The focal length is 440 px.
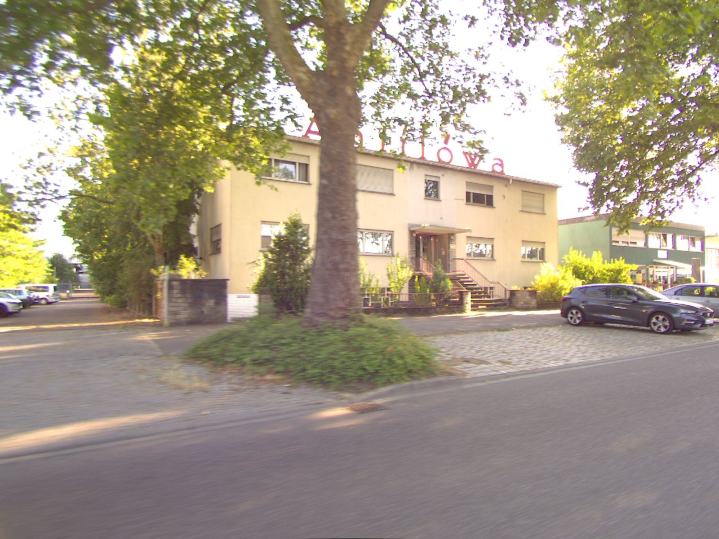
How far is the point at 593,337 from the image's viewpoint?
12.2 metres

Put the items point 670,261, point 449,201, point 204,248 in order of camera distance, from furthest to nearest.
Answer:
1. point 670,261
2. point 449,201
3. point 204,248

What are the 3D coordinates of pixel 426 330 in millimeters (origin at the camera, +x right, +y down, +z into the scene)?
(1989, 1756, 13223)

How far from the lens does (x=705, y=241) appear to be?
43122 mm

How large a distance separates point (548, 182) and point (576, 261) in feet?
20.1

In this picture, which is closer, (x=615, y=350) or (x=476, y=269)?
(x=615, y=350)

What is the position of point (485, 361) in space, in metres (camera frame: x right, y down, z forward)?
(2.41, 1.70, 8.48)

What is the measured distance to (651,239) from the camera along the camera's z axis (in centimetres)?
4099

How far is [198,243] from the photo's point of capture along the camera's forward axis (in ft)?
81.4

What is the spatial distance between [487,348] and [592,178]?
14.4m

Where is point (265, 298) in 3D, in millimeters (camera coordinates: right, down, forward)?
(-3236, 970, 15140)

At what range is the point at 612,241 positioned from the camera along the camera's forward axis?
35.1 meters

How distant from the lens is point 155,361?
871 centimetres

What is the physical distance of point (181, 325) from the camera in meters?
13.7

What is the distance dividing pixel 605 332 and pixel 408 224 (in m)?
13.1

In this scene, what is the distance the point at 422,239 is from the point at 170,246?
49.0ft

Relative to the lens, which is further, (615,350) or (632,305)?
(632,305)

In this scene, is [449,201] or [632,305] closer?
[632,305]

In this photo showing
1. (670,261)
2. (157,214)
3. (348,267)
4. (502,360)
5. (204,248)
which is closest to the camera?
(348,267)

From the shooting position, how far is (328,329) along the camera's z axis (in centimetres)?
773

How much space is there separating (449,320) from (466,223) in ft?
39.7

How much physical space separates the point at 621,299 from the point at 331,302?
10.9 m

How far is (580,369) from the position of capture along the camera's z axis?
320 inches
